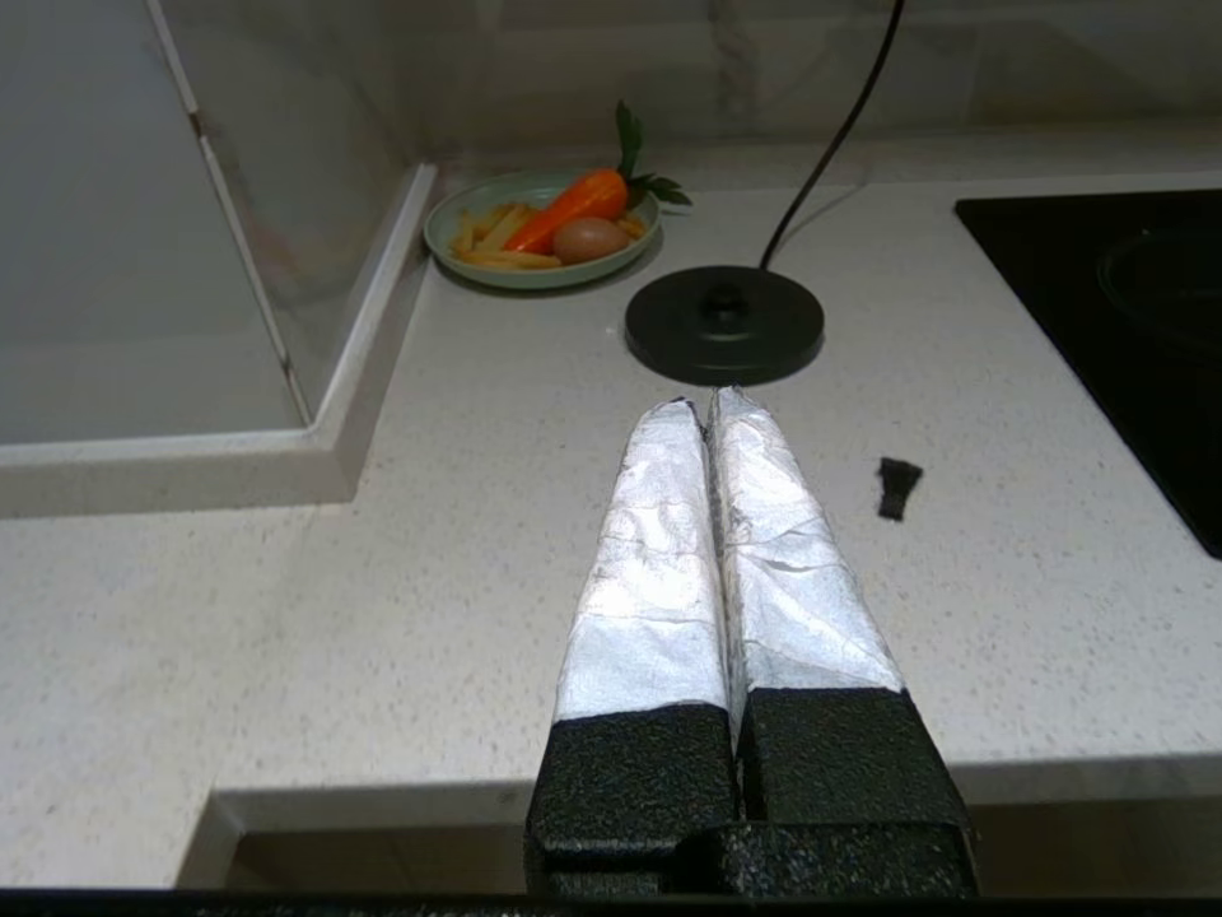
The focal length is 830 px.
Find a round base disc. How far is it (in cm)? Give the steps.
Location: (724, 322)
Edge pixels: (625, 326), (822, 326)
Size in pixels = 822 - 625 = 197 px
Physical size: about 14.0 cm
Depth = focal length * physical size / size in pixels = 830 * 14.0 / 197 = 59.0 cm
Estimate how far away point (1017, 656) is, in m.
0.390
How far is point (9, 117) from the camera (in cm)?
34.8
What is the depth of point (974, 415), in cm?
52.2
